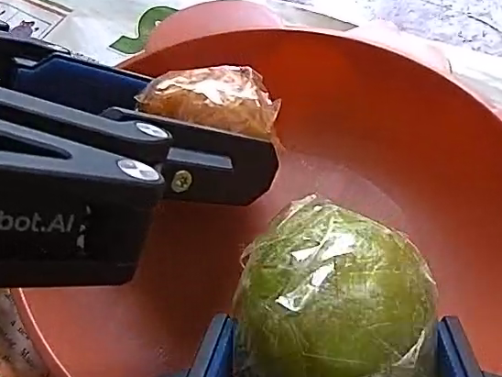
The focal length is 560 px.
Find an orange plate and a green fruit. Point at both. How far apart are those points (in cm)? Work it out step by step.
Orange plate: pixel (490, 194), depth ≈ 15.3 cm
Green fruit: pixel (338, 298), depth ≈ 10.2 cm
Offset across the image ≈ 4.7 cm
Depth offset = 15.3 - 10.2 = 5.1 cm
Straight-line distance = √(offset across the image² + depth offset²) = √(4.7² + 5.1²) = 6.9 cm
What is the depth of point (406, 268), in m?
0.11
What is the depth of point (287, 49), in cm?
18.4
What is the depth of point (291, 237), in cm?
11.6
